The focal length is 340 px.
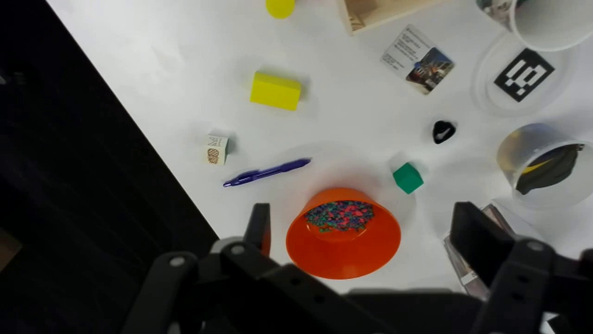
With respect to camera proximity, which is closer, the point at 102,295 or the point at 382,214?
the point at 382,214

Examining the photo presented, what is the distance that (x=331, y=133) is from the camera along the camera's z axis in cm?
48.4

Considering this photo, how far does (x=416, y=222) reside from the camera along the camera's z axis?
0.58 m

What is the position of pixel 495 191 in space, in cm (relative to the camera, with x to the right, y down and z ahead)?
(31.5, 3.5, 54.5)

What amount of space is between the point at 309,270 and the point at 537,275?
0.48m

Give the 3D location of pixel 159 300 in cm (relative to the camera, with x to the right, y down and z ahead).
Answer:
(-3.7, 3.5, 9.1)

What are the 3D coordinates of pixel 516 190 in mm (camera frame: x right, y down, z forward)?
(292, 28, 455)

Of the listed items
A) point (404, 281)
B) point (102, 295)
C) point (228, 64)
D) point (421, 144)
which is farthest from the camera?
point (102, 295)

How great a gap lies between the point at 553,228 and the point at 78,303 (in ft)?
7.04

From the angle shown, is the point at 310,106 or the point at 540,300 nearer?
the point at 540,300

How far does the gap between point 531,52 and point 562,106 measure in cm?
10.1

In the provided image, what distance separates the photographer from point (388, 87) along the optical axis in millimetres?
445

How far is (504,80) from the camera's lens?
1.441ft

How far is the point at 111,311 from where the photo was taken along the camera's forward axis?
1.88m

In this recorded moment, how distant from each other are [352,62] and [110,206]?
4.531 ft

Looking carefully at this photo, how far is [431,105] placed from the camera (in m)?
0.46

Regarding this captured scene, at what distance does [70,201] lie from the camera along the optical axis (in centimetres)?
143.7

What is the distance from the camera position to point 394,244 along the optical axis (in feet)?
1.74

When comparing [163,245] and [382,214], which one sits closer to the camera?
[382,214]

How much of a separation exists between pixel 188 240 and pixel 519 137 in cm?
141.9

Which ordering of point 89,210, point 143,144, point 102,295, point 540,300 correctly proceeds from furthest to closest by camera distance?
point 102,295
point 89,210
point 143,144
point 540,300

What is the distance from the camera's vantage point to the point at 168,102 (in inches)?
17.91

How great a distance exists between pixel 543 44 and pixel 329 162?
286 mm
